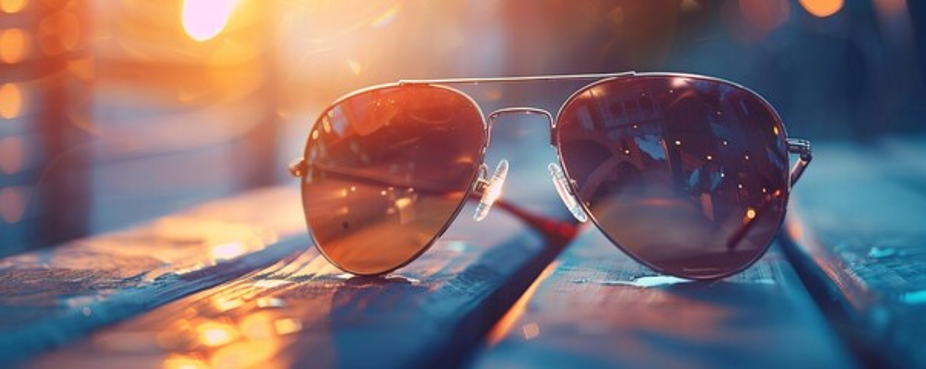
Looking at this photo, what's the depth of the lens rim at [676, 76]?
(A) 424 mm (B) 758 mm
(A) 424 mm
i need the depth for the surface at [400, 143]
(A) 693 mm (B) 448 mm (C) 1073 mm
(B) 448 mm
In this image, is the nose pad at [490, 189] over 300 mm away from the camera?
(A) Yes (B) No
(A) Yes
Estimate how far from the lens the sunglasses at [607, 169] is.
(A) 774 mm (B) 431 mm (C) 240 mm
(B) 431 mm
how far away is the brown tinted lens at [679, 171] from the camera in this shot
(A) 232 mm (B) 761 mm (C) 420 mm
(C) 420 mm
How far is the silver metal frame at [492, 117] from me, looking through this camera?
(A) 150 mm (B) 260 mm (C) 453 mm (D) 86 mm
(C) 453 mm
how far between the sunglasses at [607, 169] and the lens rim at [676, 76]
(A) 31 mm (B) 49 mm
(A) 31 mm
